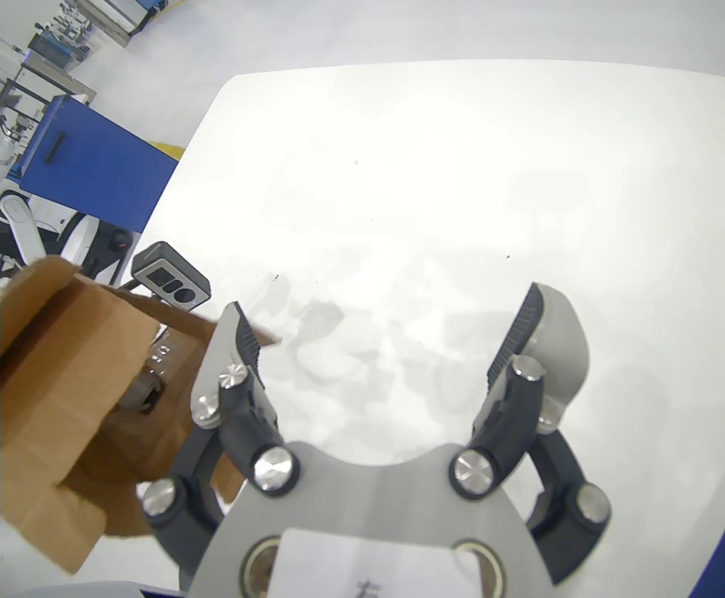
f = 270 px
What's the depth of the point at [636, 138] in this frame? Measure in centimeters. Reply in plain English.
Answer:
Looks like 25.5 centimetres.
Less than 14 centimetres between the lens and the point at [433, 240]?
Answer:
no
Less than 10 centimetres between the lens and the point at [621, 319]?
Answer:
no
